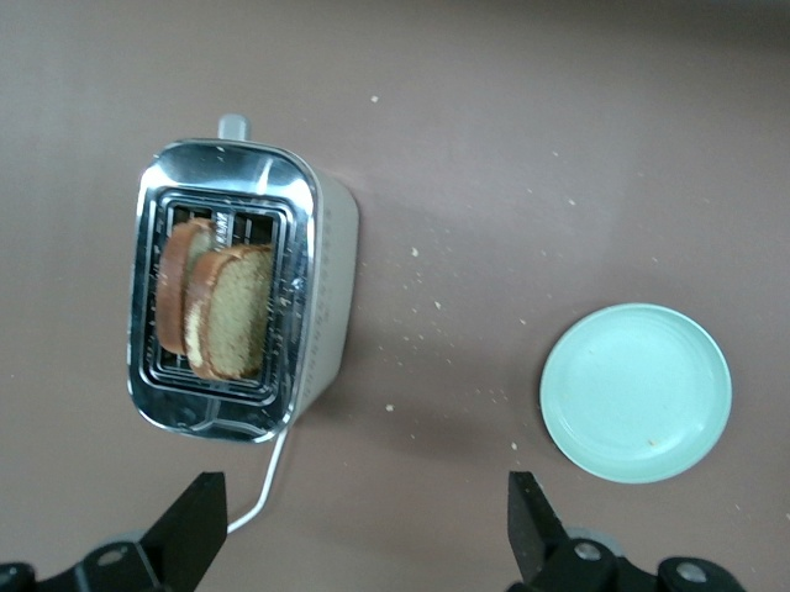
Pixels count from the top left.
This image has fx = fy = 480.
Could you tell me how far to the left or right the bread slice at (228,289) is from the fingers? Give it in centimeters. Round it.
12 left
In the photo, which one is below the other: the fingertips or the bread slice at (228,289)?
the fingertips
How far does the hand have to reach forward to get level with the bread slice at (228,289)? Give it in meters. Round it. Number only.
0.20
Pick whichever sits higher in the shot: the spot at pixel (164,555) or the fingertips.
the fingertips
